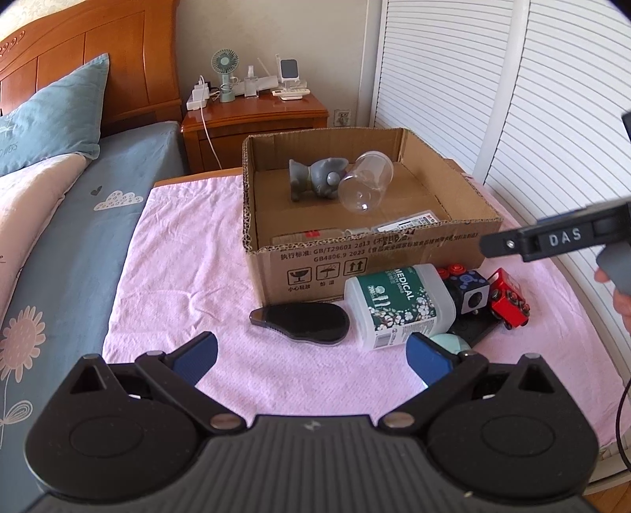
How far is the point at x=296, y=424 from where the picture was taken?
2.3 in

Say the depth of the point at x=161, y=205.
15.2 in

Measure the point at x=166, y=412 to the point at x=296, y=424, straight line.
1.2 in

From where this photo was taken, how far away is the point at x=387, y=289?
9.4 in

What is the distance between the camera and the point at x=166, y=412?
2.3 in

